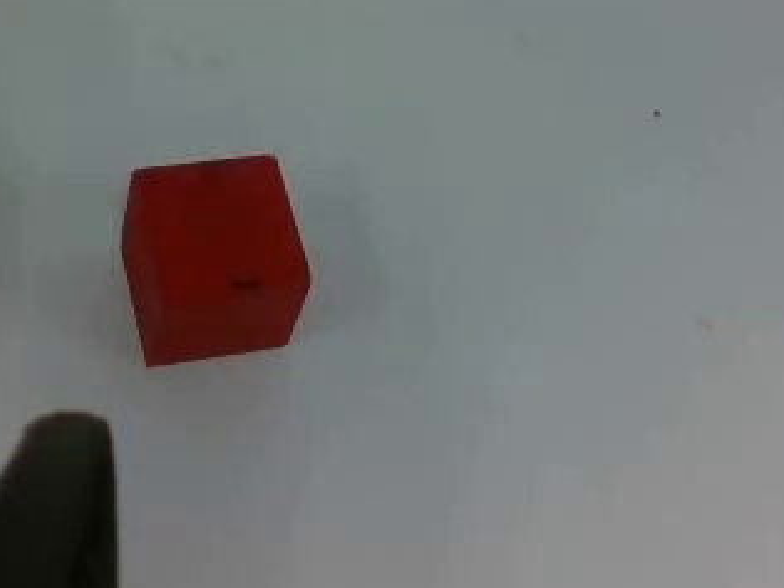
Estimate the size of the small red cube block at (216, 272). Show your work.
True size ~ 6.5 cm
Edge pixels: (200, 165), (229, 354)
Apparent size = sqrt((229 - 200)**2 + (354 - 165)**2) = 191 px
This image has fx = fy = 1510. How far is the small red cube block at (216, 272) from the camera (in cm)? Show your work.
Distance = focal length * true size / apparent size = 1510 * 6.5 / 191 = 51.4 cm
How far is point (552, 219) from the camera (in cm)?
56.5
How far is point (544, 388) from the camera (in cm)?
52.1
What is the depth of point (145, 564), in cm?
46.6
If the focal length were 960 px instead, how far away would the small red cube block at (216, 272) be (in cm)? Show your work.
Distance = focal length * true size / apparent size = 960 * 6.5 / 191 = 32.7 cm
